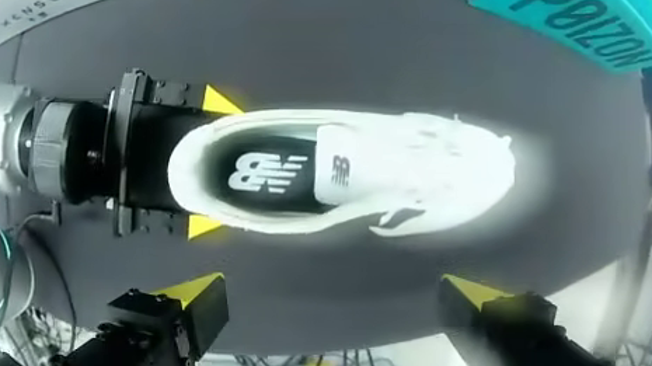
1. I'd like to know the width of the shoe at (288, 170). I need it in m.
about 0.070 m
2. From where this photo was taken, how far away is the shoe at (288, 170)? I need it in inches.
about 9.0 in
